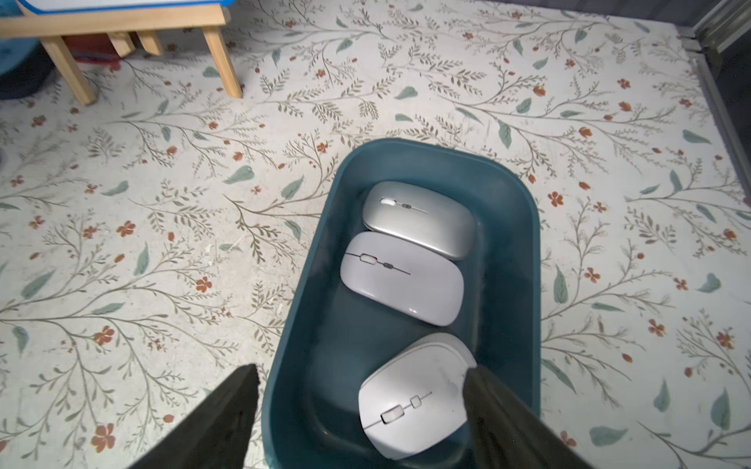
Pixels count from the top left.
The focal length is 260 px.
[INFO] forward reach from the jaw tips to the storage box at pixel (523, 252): 116 millimeters
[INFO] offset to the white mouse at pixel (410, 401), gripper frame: 32 millimeters right; 97 millimeters down; 54 millimeters forward
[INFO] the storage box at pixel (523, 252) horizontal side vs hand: Right
